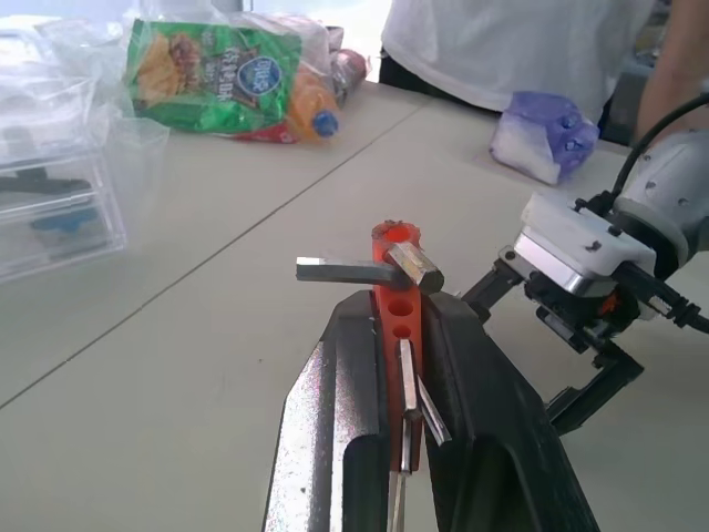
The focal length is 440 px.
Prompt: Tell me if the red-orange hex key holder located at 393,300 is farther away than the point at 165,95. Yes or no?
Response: no

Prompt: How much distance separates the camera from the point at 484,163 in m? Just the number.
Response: 0.517

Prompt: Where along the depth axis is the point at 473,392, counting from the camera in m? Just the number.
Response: 0.064

